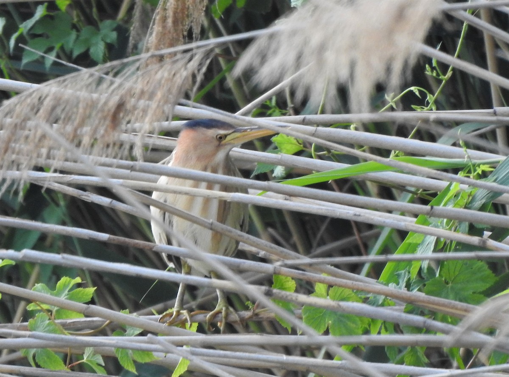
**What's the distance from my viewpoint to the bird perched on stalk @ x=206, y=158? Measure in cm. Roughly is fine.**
100 cm

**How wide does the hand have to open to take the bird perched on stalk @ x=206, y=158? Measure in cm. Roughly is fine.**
10 cm

